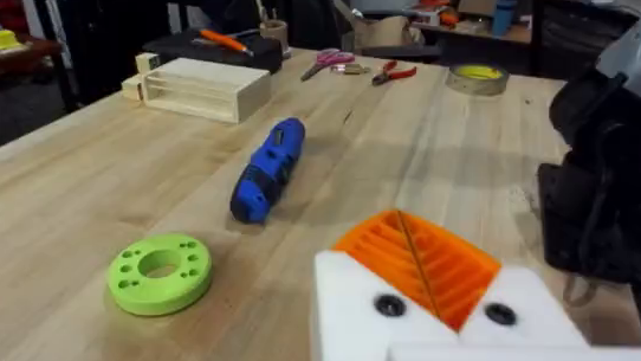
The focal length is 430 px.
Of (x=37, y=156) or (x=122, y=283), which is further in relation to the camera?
(x=37, y=156)

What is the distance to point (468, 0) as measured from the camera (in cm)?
216.6

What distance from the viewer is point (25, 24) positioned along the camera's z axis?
9.968 ft

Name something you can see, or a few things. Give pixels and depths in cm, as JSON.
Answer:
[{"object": "screwdriver", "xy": [269, 168], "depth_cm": 48.1}]

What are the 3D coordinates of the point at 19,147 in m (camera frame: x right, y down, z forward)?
(-0.424, -0.047, 0.584)

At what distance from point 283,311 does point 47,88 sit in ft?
11.387

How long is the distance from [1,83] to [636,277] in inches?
156.18

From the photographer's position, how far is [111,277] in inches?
13.89

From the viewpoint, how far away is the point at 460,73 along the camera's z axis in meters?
0.820

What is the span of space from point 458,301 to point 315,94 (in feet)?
2.265

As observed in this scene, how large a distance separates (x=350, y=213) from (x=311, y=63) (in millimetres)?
546

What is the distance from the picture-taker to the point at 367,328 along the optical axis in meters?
0.104

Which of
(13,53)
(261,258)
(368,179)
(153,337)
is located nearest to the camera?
(153,337)

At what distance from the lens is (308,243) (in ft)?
1.422

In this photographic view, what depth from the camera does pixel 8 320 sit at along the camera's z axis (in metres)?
0.335

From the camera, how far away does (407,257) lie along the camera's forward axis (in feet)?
0.449

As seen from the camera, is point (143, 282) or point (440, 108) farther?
point (440, 108)

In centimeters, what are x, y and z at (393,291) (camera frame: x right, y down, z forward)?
(2.0, 3.0, 11.8)
